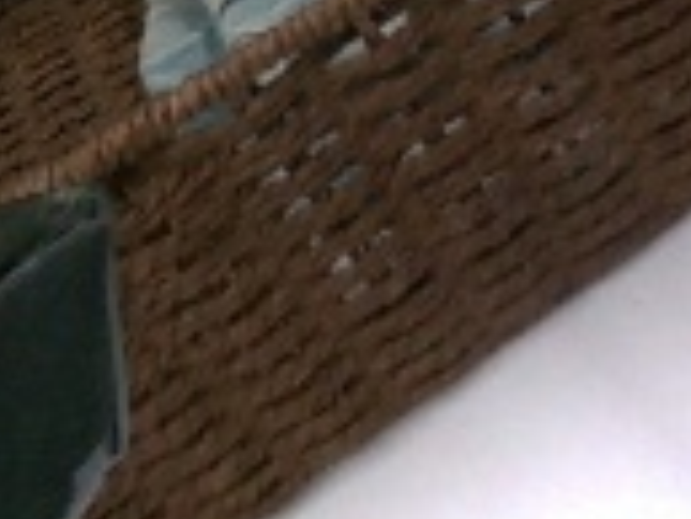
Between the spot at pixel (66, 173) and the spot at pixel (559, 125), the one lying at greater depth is the spot at pixel (559, 125).
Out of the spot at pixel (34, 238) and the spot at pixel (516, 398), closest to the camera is the spot at pixel (34, 238).
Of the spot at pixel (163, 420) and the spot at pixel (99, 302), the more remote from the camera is the spot at pixel (163, 420).
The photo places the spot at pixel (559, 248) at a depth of 27.8 centimeters.
